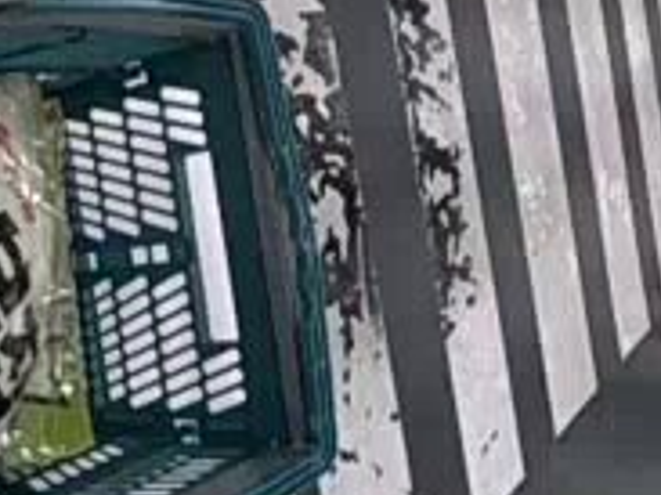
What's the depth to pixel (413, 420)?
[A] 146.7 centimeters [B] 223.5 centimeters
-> [B]
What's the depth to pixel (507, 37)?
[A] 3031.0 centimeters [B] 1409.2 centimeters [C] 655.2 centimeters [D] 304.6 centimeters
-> [D]
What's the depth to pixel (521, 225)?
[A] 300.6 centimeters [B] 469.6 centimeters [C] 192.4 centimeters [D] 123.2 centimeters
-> [A]
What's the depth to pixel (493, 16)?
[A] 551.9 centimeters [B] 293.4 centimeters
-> [B]
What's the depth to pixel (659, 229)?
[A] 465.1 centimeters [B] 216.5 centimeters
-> [A]
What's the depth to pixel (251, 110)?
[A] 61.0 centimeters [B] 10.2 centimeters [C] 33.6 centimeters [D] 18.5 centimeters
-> [C]
